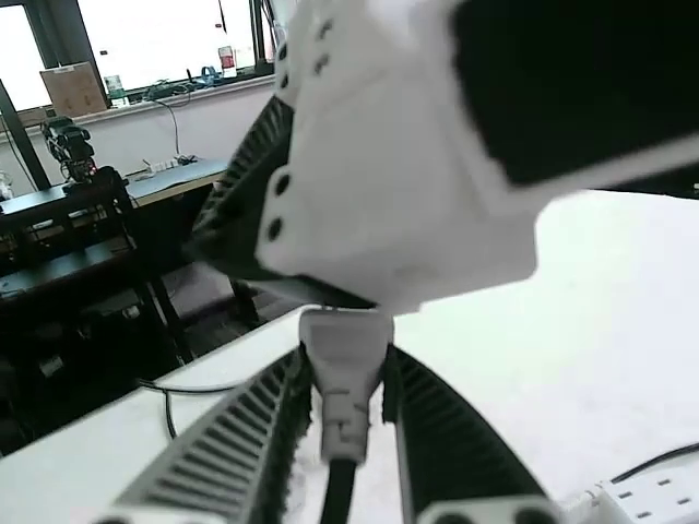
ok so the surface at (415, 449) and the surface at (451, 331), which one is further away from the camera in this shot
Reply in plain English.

The surface at (451, 331) is the more distant one.

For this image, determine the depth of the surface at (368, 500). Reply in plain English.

Somewhere near 315 millimetres.

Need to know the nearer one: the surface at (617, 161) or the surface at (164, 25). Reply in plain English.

The surface at (617, 161) is the nearer one.

